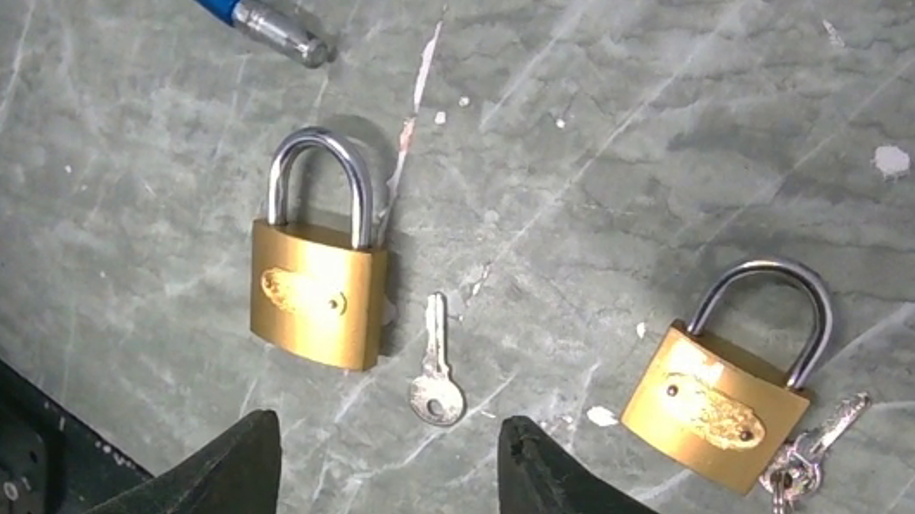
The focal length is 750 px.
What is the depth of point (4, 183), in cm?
33.1
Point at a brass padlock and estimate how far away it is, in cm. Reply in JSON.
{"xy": [713, 411], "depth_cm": 18.4}
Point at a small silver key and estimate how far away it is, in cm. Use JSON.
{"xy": [439, 402], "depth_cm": 24.2}
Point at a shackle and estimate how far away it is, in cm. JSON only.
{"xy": [779, 268], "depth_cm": 17.2}
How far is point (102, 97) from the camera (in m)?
0.28
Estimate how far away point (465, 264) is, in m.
0.22
